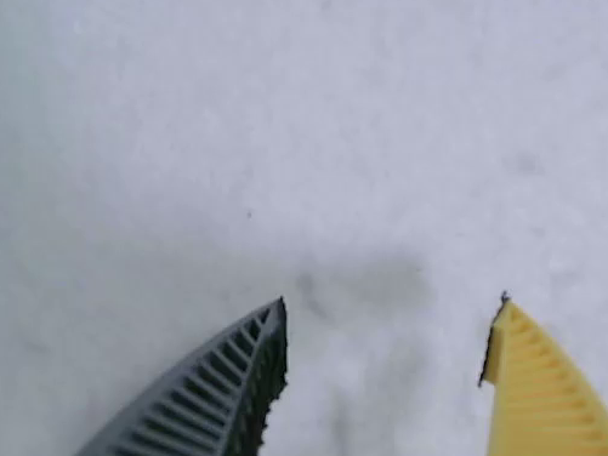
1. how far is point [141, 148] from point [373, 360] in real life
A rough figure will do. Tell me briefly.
The Euclidean distance from point [373, 360] to point [141, 148] measures 8cm.
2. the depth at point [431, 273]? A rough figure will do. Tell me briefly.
Point [431, 273] lies at roughly 14cm from the camera.
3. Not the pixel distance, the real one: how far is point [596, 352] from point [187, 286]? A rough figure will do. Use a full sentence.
A straight line from point [596, 352] to point [187, 286] would be 11cm long.
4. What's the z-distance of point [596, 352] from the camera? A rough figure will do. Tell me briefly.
The image puts point [596, 352] at a depth of 14cm.
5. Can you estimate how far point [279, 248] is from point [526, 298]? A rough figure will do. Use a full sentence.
In the real scene, point [526, 298] and point [279, 248] are separated by 7cm, point to point.
